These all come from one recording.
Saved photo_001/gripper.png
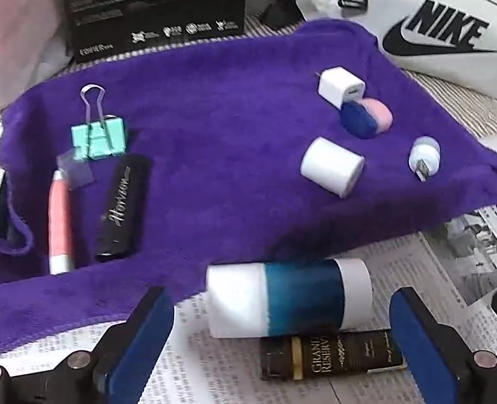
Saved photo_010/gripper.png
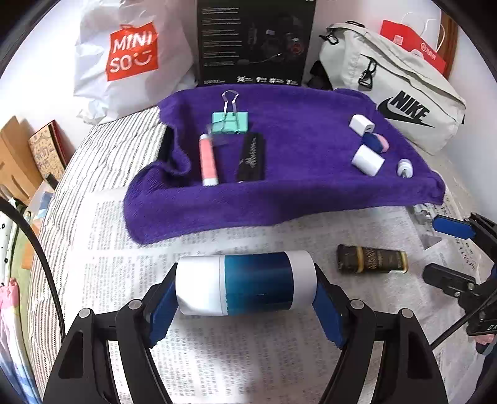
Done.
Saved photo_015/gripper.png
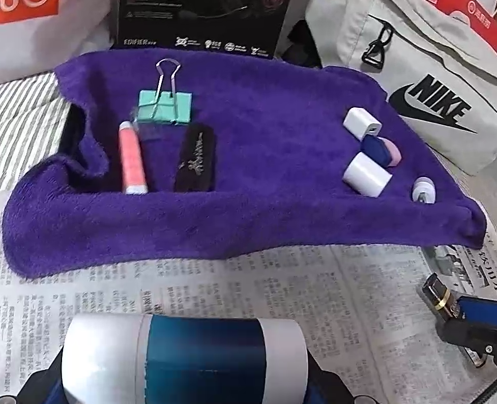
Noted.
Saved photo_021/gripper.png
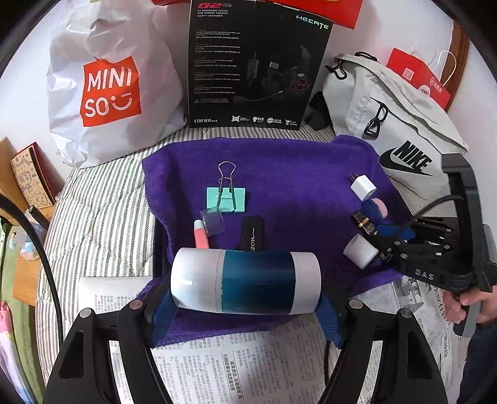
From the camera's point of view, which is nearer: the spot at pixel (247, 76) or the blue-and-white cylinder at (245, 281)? blue-and-white cylinder at (245, 281)
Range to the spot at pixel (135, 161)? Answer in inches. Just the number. 9.8
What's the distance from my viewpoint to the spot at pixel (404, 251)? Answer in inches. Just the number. 5.5
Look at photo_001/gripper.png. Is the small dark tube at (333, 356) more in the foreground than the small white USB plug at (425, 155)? Yes.
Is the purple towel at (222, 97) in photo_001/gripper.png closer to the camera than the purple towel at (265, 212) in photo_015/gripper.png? No.
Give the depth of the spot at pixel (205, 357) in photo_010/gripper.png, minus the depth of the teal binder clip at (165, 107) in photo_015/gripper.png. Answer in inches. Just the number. -5.6
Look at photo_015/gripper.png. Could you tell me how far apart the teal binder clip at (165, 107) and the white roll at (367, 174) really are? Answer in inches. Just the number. 6.5
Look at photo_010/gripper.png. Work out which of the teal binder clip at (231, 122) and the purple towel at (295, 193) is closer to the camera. purple towel
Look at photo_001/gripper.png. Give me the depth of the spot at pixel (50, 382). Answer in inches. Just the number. 2.5
